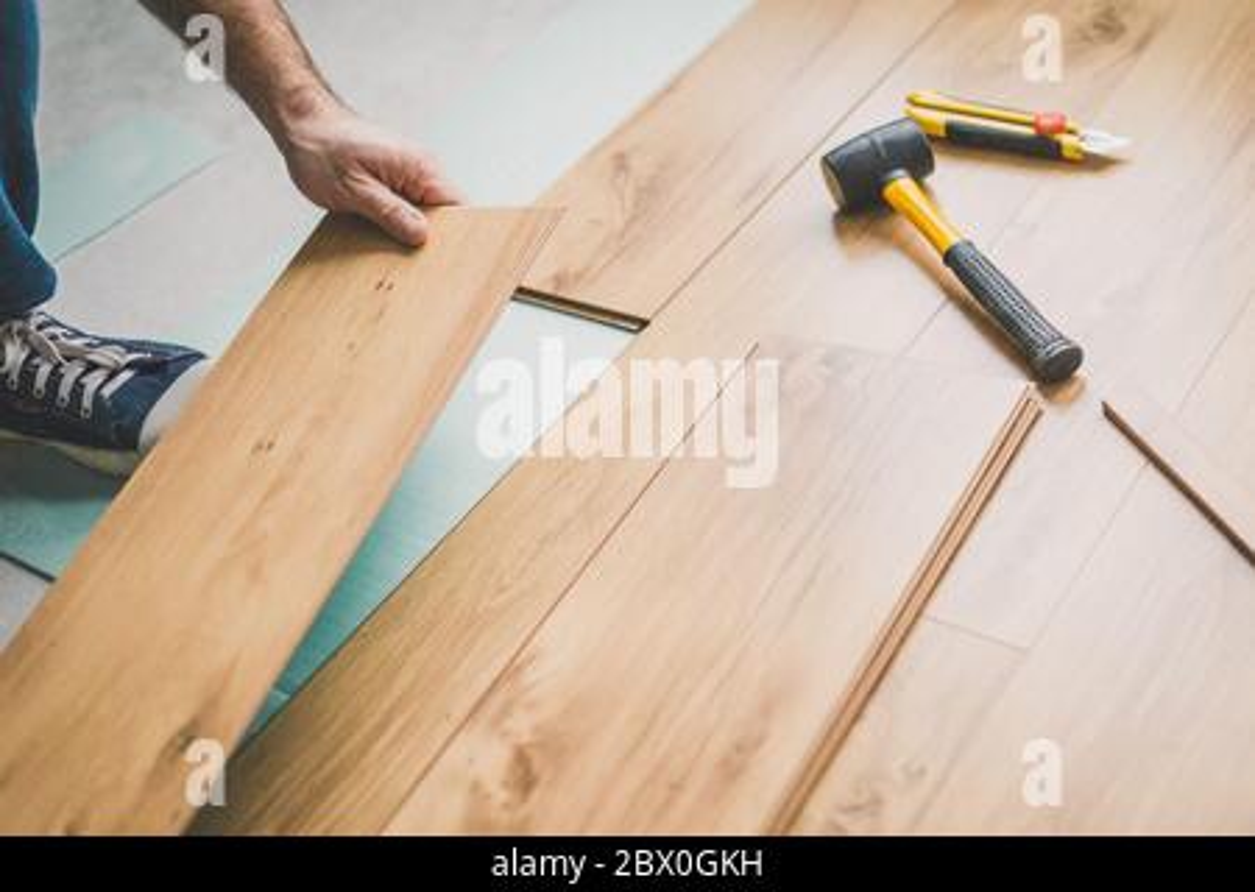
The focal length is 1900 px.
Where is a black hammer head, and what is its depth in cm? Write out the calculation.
Location: (877, 163)
Opposite edges: (829, 188), (924, 135)
Span in the image = √((924 - 829)² + (188 - 135)²) = 109 px
True span ≈ 9.6 cm
Distance = focal length × true span / span in the image = 1900 × 9.6 / 109 = 167.3 cm
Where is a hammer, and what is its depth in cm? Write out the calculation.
Location: (983, 280)
Opposite edges: (852, 140), (1069, 374)
Span in the image = √((1069 - 852)² + (374 - 140)²) = 319 px
True span ≈ 28.1 cm
Distance = focal length × true span / span in the image = 1900 × 28.1 / 319 = 167.4 cm
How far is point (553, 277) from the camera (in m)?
1.741
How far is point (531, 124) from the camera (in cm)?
197.6
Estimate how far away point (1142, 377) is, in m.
1.525
